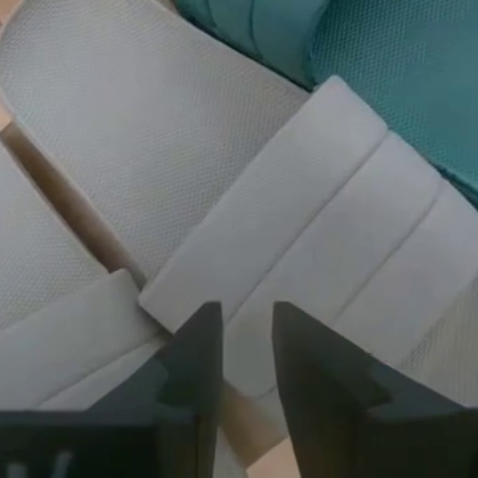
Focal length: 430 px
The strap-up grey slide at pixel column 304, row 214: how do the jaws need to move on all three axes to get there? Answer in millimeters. 16 mm right / 20 mm up / 22 mm forward.
